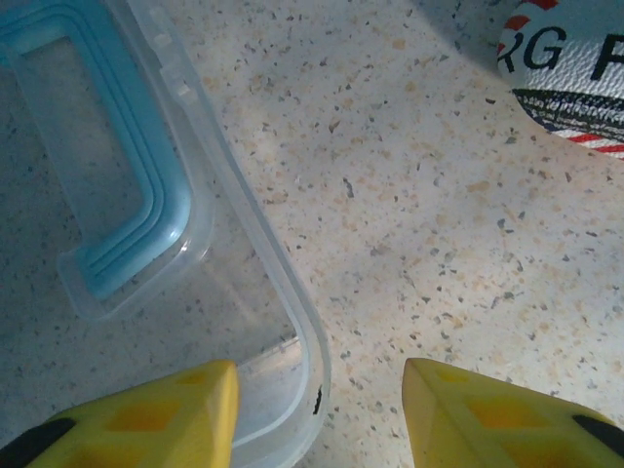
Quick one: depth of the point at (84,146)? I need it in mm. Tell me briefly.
Roughly 161 mm.

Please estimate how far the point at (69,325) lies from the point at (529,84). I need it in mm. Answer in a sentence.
They're about 185 mm apart.

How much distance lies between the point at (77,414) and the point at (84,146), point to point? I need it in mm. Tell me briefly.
Estimated: 132 mm.

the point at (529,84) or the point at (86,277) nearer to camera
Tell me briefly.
The point at (529,84), I think.

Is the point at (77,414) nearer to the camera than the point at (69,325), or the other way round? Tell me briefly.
Looks like the point at (77,414).

